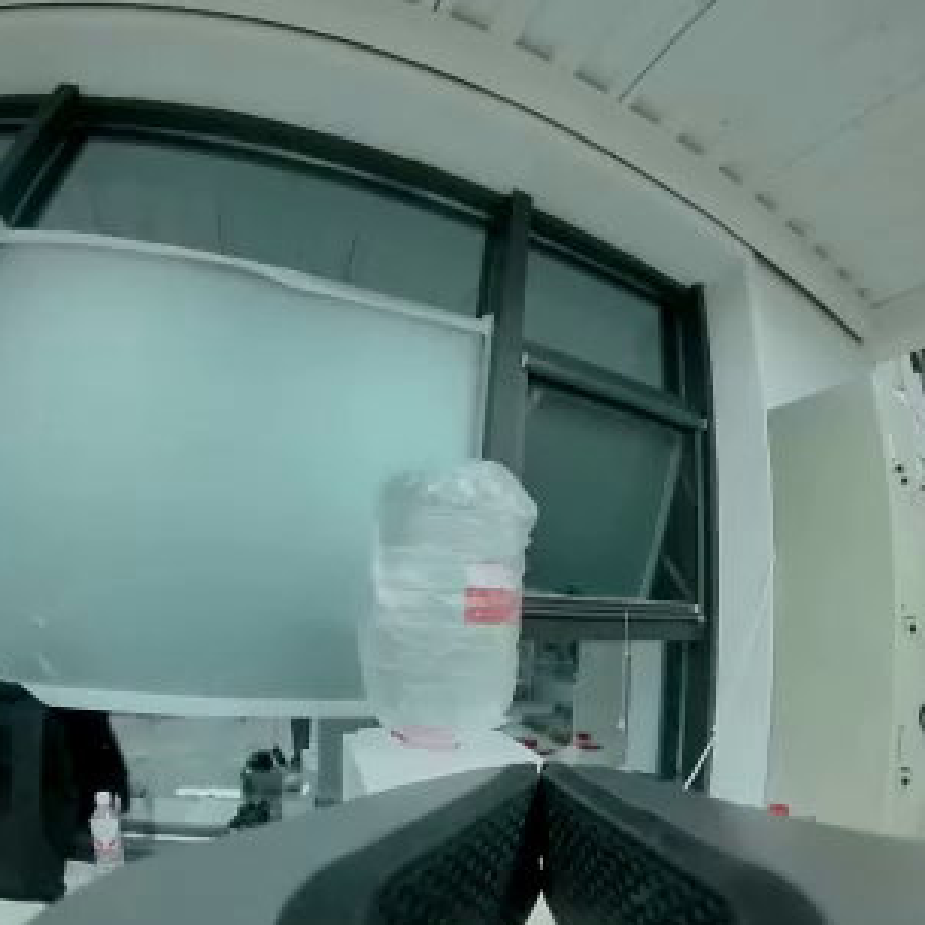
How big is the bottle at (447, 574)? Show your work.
Real span ≈ 43.4 cm
Endpoints: (427, 745), (461, 461)
Span in the image = √((461 - 427)² + (745 - 461)²) = 286 px
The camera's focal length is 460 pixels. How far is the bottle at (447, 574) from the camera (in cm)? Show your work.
Depth = focal length · real span / span in the image = 460 · 43.4 / 286 = 69.8 cm
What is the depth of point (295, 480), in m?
1.126
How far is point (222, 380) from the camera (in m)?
1.049
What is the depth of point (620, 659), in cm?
198.5
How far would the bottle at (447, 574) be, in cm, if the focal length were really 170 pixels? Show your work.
Depth = focal length · real span / span in the image = 170 · 43.4 / 286 = 25.8 cm
